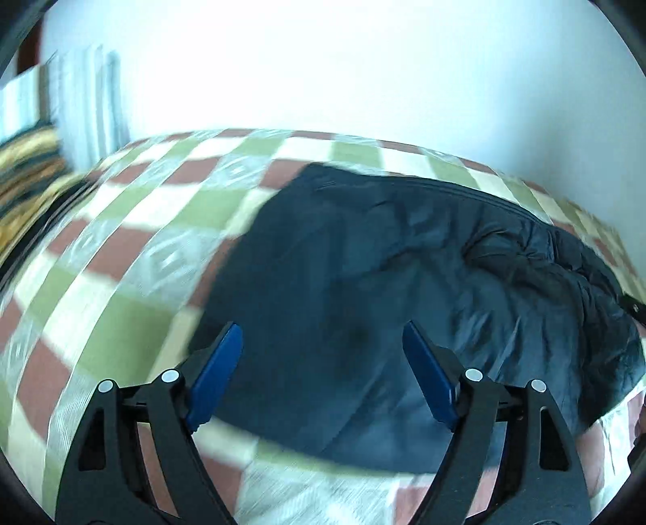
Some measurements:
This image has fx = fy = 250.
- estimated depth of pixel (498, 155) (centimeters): 49.0
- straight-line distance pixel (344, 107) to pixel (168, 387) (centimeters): 62.0
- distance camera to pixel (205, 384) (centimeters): 7.1
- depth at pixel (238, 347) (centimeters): 10.7
